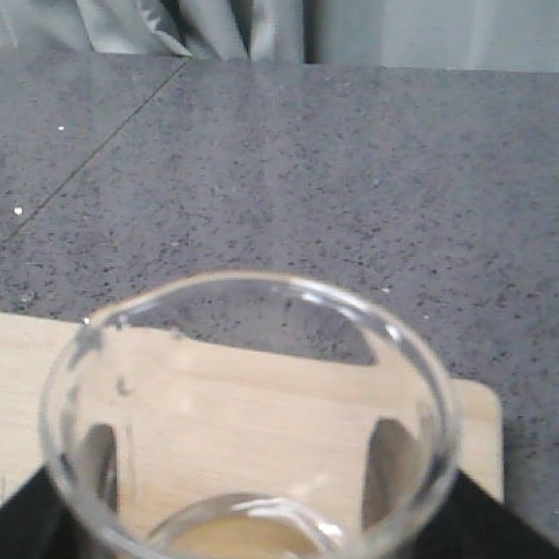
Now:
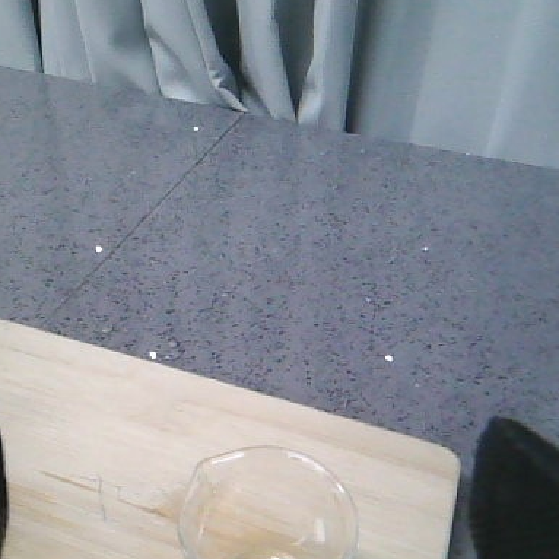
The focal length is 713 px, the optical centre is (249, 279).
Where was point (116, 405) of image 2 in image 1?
[29, 380]
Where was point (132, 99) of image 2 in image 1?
[59, 58]
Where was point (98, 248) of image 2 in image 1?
[18, 210]
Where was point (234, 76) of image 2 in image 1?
[172, 18]
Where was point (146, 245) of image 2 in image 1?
[77, 201]
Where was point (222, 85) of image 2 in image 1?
[160, 27]
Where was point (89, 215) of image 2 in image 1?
[8, 177]
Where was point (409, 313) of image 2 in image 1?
[404, 237]
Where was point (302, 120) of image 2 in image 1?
[256, 56]
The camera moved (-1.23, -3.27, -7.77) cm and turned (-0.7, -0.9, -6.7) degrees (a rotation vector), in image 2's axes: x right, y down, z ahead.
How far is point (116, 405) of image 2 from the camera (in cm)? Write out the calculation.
Match in image 1: (29, 380)
Lens distortion: small
Without the rotation = (29, 380) rotated by (0.7, 0.9, 6.7) degrees = (32, 345)
Parallax in x = 32 − 116 = -84 px
Pixels from centre = 32 − 249 = -217 px
Depth = (focal length × move right − pixels from centre × move ahead) / parallax = (713 × (-1.23) − (-217) × (-7.77)) / (-84) = (-876.99 − 1686.09) / (-84) = -2563.08 / (-84) = 30.5 cm
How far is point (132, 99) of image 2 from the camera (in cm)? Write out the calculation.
Match in image 1: (59, 58)
Lens distortion: small
Without the rotation = (59, 58) rotated by (0.7, 0.9, 6.7) degrees = (98, 29)
Parallax in y = 29 − 99 = -70 px
Pixels from centre = 29 − 279 = -250 px
Depth = (focal length × move down − pixels from centre × move ahead) / parallax = (713 × (-3.27) − (-250) × (-7.77)) / (-70) = (-2331.51 − 1942.5) / (-70) = -4274.01 / (-70) = 61.1 cm
